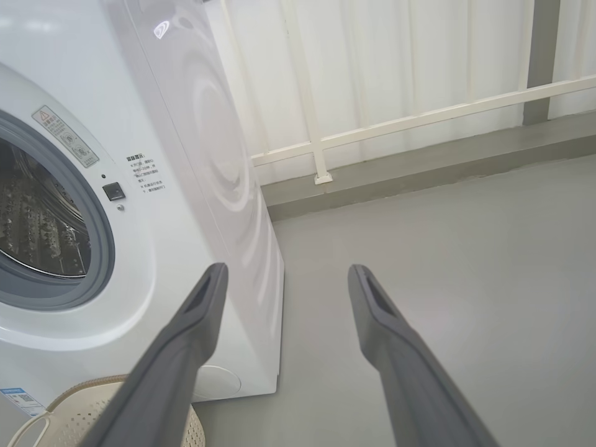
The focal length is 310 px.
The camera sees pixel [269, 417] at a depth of 55.6 cm.
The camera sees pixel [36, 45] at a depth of 29.5 cm.
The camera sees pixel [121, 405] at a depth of 5.5 cm.
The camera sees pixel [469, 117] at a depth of 133.5 cm.
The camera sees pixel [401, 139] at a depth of 139.5 cm.
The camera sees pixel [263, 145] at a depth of 134.1 cm.
